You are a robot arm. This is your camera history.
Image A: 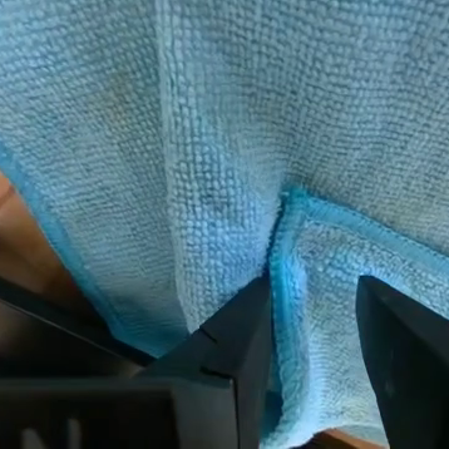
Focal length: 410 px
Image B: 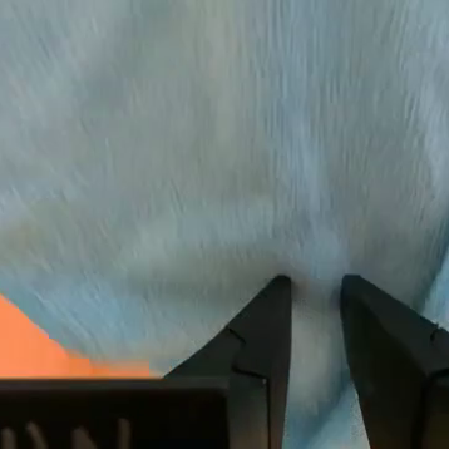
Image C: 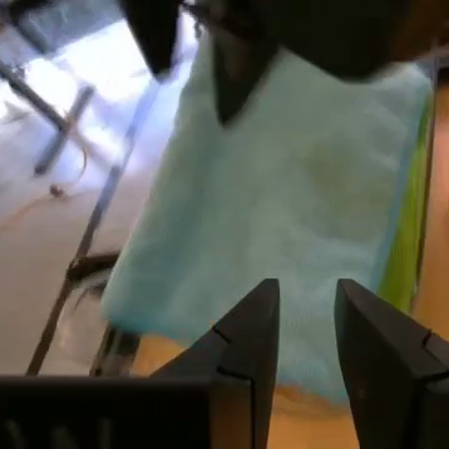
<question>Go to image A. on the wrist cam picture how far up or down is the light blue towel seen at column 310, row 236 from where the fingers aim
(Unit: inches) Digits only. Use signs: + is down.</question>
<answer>-0.6</answer>
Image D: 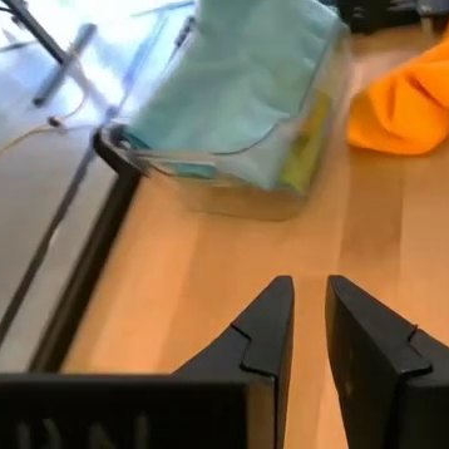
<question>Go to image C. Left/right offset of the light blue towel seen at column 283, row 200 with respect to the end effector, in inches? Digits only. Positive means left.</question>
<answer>+0.2</answer>
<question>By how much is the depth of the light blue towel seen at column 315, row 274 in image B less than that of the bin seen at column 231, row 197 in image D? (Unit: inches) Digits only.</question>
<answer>11.4</answer>
